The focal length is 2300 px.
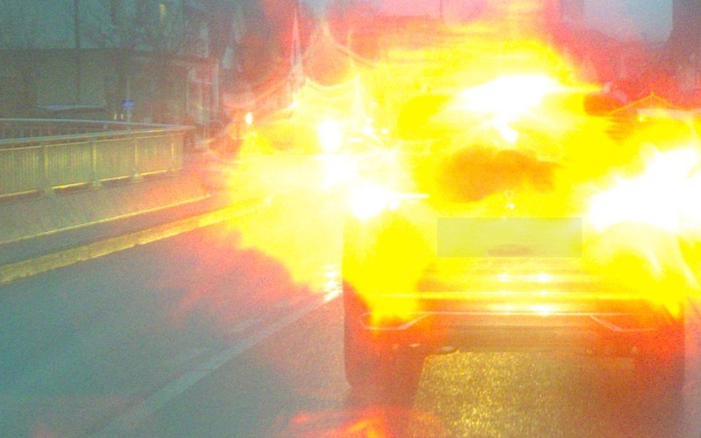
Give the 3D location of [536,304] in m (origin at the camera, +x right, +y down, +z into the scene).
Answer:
(0.91, 0.42, 11.23)

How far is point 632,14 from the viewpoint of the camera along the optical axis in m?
11.3

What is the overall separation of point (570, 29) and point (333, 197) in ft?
4.71

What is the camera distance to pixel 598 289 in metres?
11.2

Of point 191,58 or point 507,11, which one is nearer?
point 507,11

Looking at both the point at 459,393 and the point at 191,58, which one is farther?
the point at 191,58

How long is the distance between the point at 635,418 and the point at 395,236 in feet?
4.85

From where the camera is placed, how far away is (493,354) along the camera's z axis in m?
11.3

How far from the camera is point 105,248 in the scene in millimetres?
23671

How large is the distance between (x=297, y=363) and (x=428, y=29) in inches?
111

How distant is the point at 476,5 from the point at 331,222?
1291mm

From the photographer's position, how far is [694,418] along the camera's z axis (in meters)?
11.3

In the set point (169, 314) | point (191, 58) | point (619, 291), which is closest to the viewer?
point (619, 291)

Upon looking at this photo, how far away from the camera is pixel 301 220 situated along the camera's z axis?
11.4 meters

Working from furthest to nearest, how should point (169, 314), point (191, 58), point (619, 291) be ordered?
point (191, 58) > point (169, 314) > point (619, 291)

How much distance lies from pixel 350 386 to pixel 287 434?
0.61m

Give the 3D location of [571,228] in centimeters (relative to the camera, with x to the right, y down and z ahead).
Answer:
(109, 4, 1135)

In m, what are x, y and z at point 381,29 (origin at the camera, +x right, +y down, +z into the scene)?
(0.15, -0.92, 11.26)

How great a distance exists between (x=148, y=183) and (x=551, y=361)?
18.0 m

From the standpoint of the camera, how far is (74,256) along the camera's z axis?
2251 cm

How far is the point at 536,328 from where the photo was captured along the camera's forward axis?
11231 mm

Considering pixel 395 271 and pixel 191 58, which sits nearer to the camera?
pixel 395 271

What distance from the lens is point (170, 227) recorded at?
86.4ft
